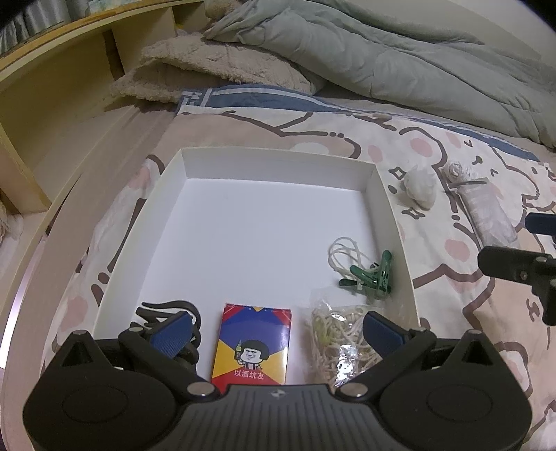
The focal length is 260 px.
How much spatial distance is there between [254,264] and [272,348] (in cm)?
10.1

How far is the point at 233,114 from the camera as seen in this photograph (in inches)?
17.66

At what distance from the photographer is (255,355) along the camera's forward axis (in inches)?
7.93

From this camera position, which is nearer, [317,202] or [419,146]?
[317,202]

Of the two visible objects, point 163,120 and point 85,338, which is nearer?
point 85,338

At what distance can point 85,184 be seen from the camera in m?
0.367

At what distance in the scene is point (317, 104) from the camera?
1.579 feet

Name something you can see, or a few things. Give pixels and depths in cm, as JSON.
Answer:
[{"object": "white box", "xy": [278, 158], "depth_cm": 33.1}]

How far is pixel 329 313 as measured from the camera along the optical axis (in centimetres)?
22.2

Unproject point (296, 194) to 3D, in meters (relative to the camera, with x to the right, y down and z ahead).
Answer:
(0.026, -0.080, 0.344)

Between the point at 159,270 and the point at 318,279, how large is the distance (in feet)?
0.571

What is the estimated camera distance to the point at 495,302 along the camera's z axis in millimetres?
237

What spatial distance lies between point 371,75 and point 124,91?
0.617 meters

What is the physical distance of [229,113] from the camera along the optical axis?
1.478 feet

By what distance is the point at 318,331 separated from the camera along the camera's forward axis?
214mm

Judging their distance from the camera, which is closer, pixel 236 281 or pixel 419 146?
pixel 236 281

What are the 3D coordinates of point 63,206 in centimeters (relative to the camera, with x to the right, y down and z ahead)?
(-38.1, -8.6, 34.0)

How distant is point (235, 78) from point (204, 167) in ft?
0.895
